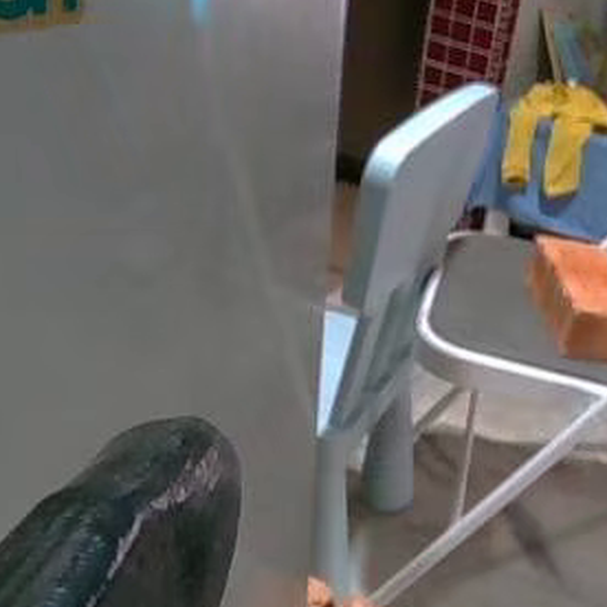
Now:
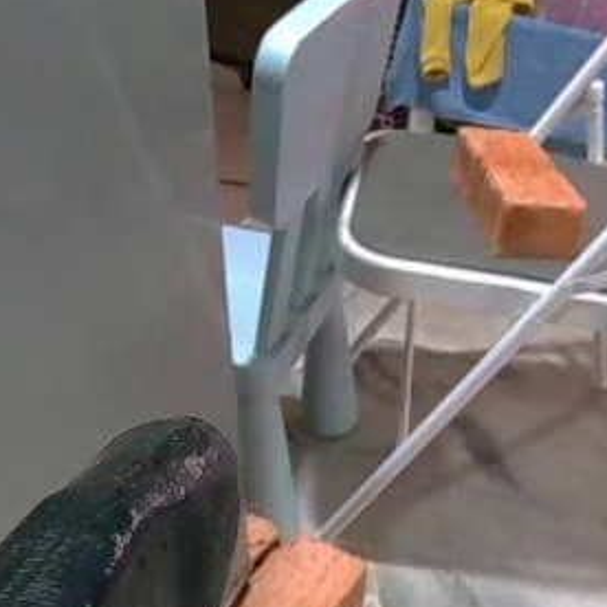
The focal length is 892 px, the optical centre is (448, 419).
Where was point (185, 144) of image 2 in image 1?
[306, 237]
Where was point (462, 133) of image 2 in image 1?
[540, 241]
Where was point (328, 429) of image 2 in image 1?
[385, 504]
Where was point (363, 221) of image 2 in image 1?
[441, 313]
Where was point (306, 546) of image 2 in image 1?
out of view
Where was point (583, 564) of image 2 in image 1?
out of view
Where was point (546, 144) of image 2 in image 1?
out of view
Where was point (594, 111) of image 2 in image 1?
out of view
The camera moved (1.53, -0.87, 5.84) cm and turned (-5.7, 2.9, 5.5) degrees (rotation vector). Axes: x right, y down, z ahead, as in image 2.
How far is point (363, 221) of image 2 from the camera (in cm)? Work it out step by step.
Match in image 1: (441, 313)
Lens distortion: small
Corrected for the turn = (441, 313) rotated by (5.7, -2.9, -5.5) degrees = (381, 225)
Parallax in x = 381 − 363 = 18 px
Pixels from centre = 381 − 448 = -67 px
Depth = (focal length × move right − pixels from centre × move ahead) / parallax = (892 × 1.53 − (-67) × 5.84) / 18 = (1364.76 − (-391.28)) / 18 = 1756.04 / 18 = 97.6 cm
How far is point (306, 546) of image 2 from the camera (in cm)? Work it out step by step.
Match in image 1: out of view, so can't triangulate
Depth by eye ≈ 86.7 cm
